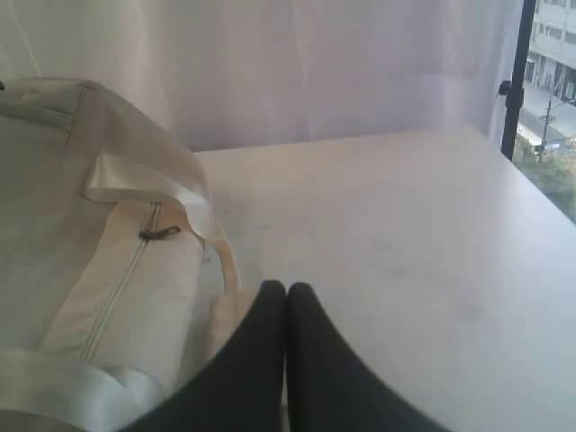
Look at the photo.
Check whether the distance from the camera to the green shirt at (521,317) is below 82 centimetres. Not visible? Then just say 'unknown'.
unknown

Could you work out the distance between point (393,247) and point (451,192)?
Roughly 13.4 centimetres.

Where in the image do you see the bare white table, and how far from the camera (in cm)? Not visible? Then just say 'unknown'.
(405,226), 48.8 centimetres

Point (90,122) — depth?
Estimated at 37.3 centimetres.

